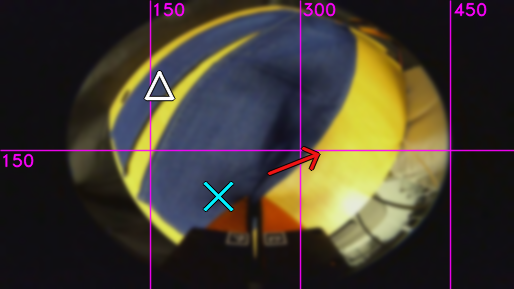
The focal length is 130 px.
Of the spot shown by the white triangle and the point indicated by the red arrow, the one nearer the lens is the point indicated by the red arrow.
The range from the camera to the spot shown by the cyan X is 13.0 centimeters.
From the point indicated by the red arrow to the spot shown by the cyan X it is 11.8 centimeters.
